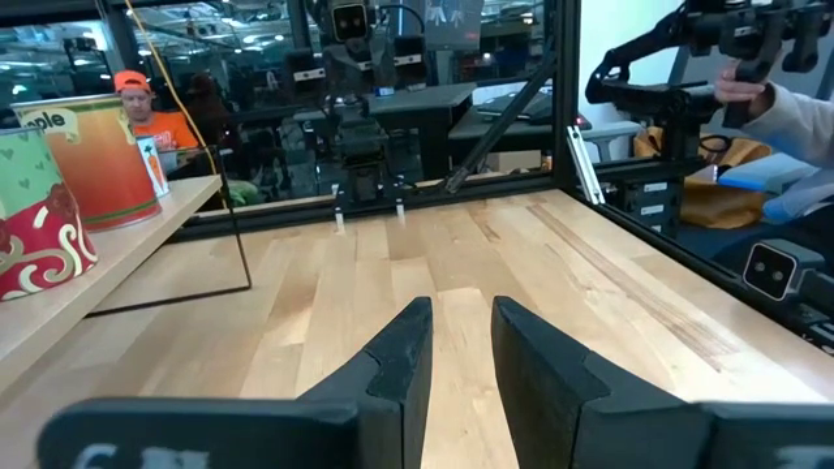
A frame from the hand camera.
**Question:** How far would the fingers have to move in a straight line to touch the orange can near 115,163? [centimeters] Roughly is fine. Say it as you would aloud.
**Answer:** thirty-three centimetres

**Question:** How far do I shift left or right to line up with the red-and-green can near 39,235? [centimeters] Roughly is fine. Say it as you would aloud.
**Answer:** left by twenty-two centimetres

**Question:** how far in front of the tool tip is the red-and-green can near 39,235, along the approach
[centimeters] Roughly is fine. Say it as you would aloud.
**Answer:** twelve centimetres

